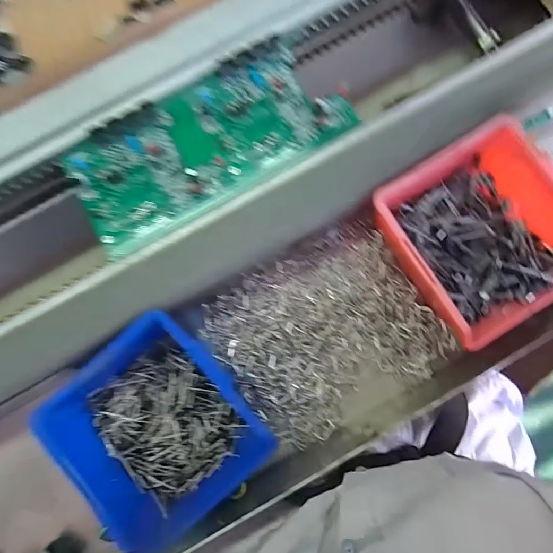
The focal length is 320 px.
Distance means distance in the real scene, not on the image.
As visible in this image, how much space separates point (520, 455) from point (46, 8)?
2.012ft

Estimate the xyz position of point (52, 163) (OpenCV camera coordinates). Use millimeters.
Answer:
(-174, -88, 252)

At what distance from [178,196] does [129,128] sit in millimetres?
67

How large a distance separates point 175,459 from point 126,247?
16.4 centimetres

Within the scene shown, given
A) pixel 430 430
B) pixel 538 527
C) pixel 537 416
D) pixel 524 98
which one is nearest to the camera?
pixel 538 527

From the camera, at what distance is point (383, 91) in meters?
0.383

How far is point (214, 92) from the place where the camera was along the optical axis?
0.845ft

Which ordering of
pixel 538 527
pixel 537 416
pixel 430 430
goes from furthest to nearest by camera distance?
pixel 537 416 > pixel 430 430 > pixel 538 527

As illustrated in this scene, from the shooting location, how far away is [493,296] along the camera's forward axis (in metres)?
0.249

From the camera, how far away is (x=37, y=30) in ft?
0.862

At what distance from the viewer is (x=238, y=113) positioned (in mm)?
253

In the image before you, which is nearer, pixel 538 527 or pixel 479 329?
pixel 538 527

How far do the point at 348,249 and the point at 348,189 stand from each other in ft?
0.188

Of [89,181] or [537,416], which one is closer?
[89,181]

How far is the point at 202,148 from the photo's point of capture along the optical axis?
25.2 cm

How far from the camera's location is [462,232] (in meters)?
0.257

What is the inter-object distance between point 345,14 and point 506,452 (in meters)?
0.444

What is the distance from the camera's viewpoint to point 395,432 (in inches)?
11.62

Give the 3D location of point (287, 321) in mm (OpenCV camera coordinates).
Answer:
(10, 38, 278)

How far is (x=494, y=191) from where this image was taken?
0.262 metres

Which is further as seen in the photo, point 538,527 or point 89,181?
point 89,181

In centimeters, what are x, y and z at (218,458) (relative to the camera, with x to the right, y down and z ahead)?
(-4.4, 13.8, 24.6)

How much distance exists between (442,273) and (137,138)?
257 millimetres
